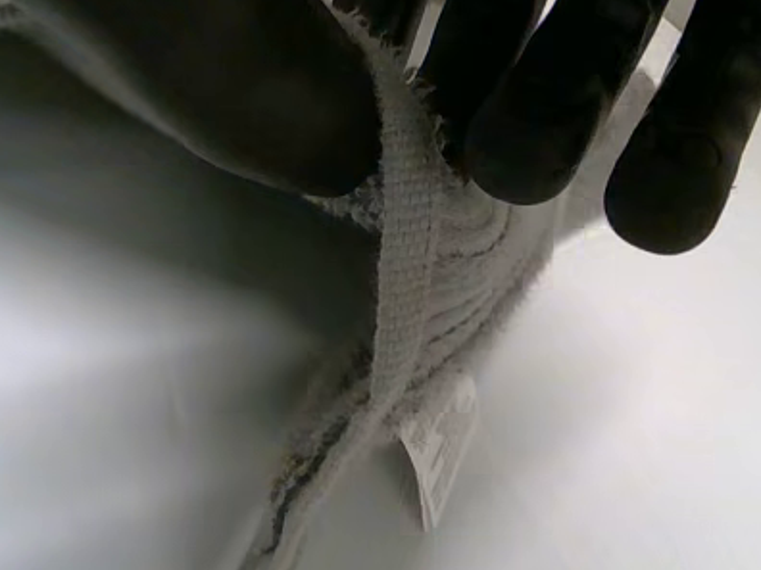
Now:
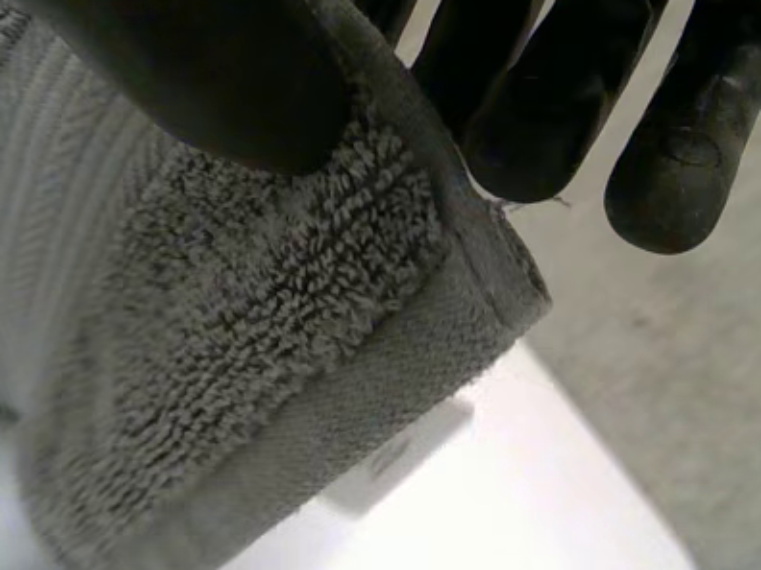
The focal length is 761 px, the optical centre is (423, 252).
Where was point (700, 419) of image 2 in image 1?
out of view
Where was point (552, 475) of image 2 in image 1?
out of view
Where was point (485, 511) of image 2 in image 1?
out of view
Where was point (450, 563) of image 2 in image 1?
out of view
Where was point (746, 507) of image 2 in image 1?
out of view
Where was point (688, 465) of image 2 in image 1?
out of view
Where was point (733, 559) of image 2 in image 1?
out of view
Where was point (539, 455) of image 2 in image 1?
out of view
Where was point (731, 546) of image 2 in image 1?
out of view
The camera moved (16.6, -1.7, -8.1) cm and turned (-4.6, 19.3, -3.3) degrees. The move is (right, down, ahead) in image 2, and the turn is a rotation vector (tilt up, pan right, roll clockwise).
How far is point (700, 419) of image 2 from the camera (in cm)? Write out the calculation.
In image 1: out of view, so can't triangulate
Depth by eye ≈ 70.4 cm
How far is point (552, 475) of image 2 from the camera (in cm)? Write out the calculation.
In image 1: out of view, so can't triangulate
Depth by eye ≈ 64.6 cm
